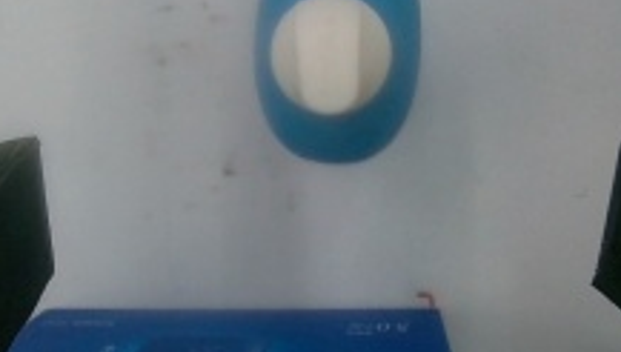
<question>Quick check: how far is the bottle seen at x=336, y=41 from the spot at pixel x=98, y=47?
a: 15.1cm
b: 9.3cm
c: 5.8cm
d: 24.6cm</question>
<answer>d: 24.6cm</answer>
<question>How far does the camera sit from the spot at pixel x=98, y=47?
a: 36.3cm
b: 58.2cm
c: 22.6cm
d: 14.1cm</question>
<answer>a: 36.3cm</answer>
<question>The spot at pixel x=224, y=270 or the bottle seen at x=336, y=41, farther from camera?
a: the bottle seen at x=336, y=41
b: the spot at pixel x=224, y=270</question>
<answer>b: the spot at pixel x=224, y=270</answer>
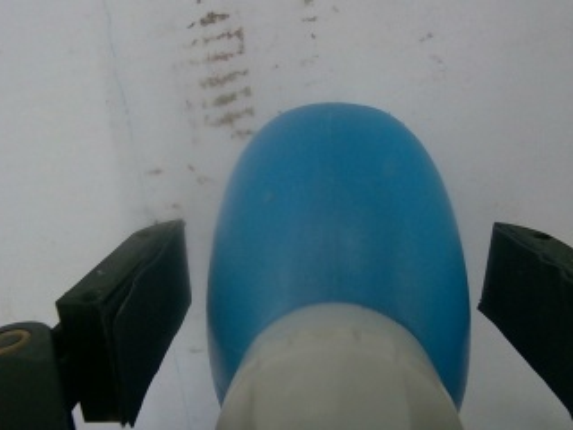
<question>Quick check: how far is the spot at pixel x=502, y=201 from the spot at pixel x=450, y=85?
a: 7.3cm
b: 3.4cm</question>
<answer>a: 7.3cm</answer>
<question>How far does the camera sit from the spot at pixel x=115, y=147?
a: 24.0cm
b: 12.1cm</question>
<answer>a: 24.0cm</answer>
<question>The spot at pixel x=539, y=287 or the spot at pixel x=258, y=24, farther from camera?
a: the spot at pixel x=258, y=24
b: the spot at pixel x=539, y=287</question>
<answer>a: the spot at pixel x=258, y=24</answer>
